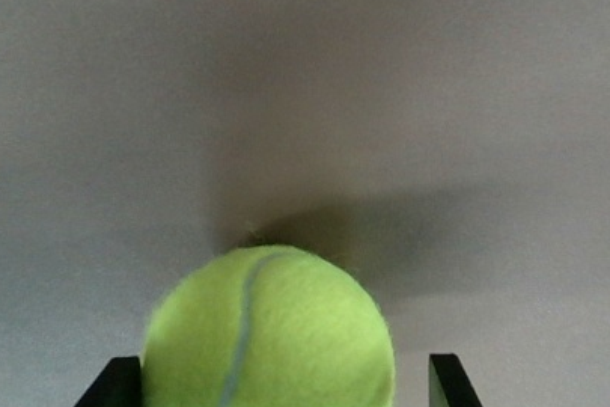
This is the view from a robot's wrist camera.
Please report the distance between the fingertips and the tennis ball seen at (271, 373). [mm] 46
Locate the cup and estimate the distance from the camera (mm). Cup not found
